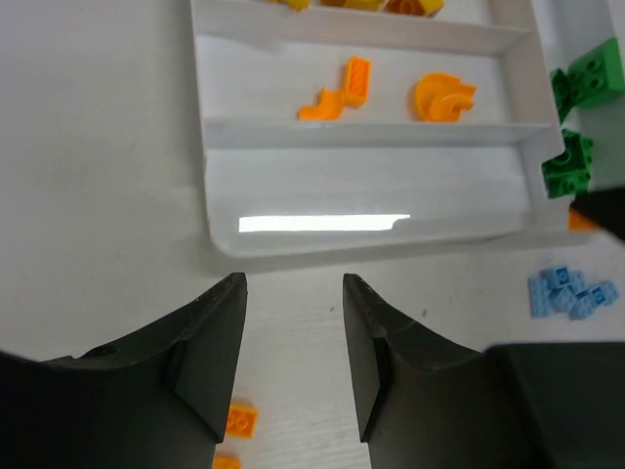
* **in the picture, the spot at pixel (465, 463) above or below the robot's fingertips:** below
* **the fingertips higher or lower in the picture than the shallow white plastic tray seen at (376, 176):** lower
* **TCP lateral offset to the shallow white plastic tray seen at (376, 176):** right: 2 inches
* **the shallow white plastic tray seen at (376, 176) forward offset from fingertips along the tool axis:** 5 inches
